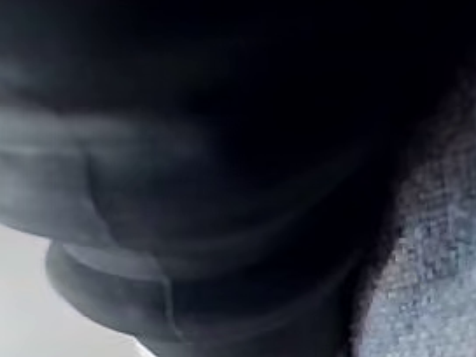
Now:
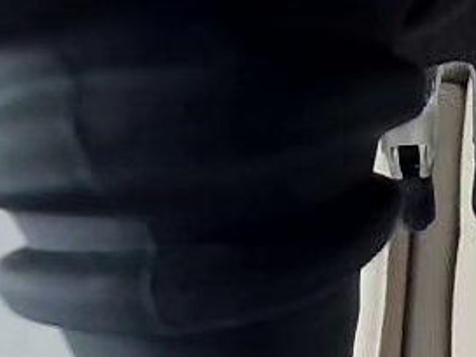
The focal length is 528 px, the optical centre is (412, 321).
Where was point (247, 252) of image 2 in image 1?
on the gripper
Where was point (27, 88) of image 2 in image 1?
on the gripper
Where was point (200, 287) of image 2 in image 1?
on the gripper
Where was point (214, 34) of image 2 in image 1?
on the gripper
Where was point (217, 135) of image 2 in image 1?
on the gripper
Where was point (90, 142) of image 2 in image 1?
on the gripper
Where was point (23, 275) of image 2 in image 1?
on the gripper
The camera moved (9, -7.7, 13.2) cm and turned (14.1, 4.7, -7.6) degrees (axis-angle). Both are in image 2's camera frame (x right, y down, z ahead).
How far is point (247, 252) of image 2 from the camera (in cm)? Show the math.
Same point in image 1: it moves with the camera, so can't triangulate
Estimated depth ≈ 5.4 cm
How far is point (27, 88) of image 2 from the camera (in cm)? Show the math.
Same point in image 1: it moves with the camera, so can't triangulate
Estimated depth ≈ 4.3 cm
